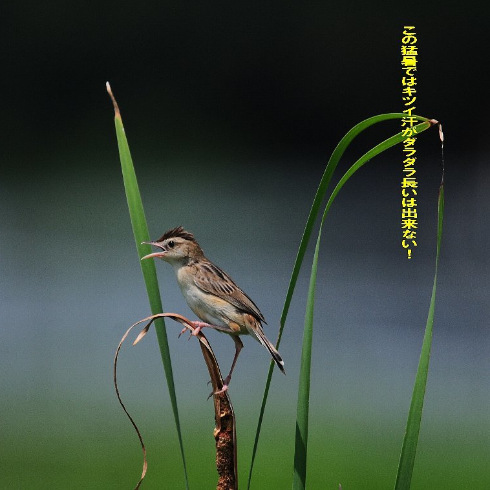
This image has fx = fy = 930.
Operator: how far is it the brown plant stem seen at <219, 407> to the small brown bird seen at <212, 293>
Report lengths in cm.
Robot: About 11.9 cm.
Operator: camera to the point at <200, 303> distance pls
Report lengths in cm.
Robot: About 55.2 cm.
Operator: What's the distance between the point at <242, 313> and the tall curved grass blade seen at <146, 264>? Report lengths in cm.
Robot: About 10.9 cm.
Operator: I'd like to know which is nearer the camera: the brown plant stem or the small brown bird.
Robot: The brown plant stem.
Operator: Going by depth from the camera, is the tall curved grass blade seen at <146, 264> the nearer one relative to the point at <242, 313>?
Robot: Yep.
